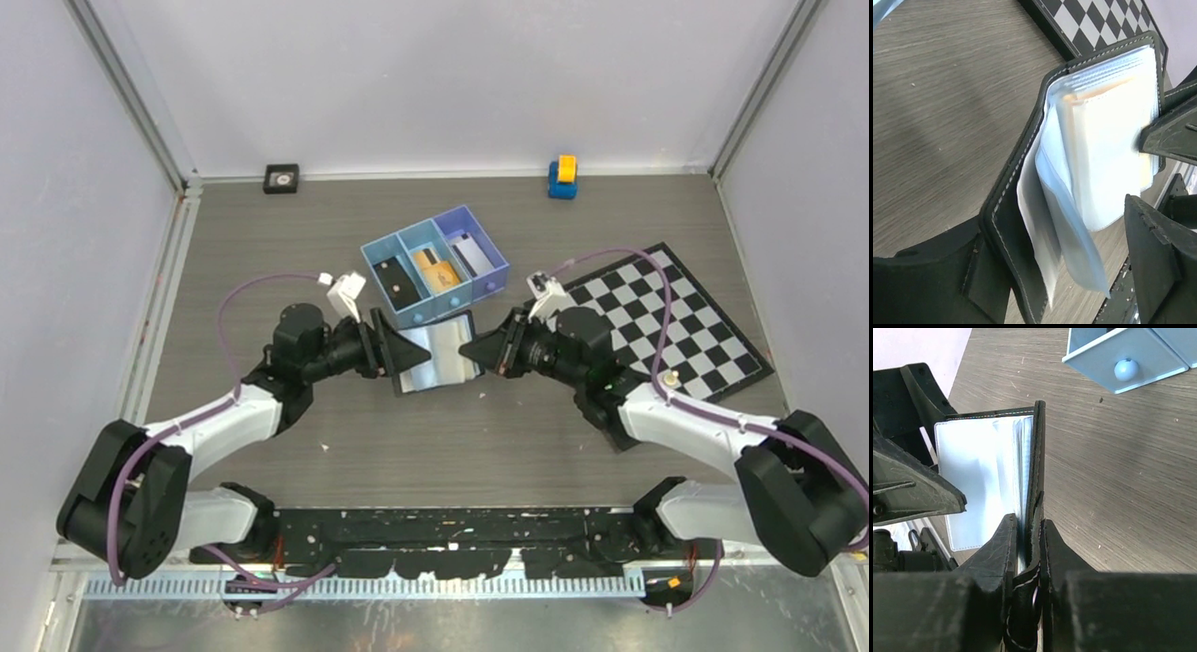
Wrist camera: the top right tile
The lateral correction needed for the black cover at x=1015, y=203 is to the left.
